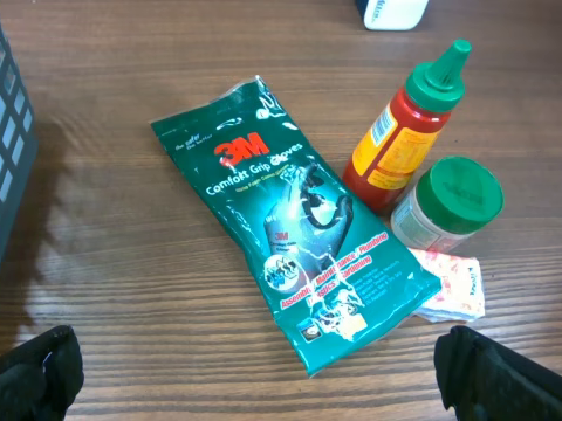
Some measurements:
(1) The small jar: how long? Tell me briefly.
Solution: 9.3cm.
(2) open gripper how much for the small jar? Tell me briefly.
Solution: Something like 6.2cm.
